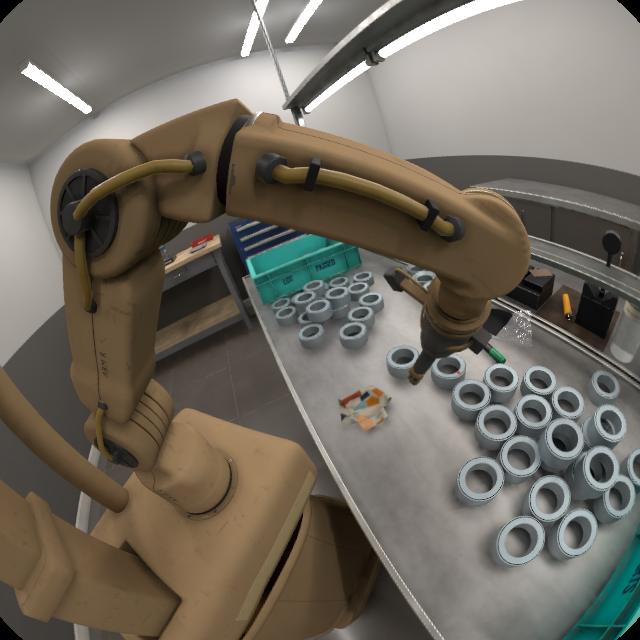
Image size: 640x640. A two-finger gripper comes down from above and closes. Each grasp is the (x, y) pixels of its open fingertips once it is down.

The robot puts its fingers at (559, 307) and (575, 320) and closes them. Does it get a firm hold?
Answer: No

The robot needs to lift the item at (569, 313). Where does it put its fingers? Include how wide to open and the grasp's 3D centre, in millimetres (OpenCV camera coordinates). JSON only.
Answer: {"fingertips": [[555, 308], [575, 310]], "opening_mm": 62, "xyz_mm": [617, -27, 457]}

